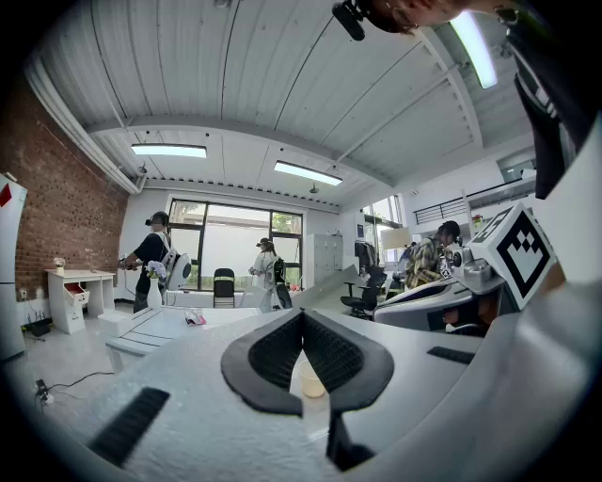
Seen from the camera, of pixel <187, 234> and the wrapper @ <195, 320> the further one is pixel <187, 234>.
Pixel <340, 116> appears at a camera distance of 1.43 m.
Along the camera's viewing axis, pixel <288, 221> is 4.06 m out.
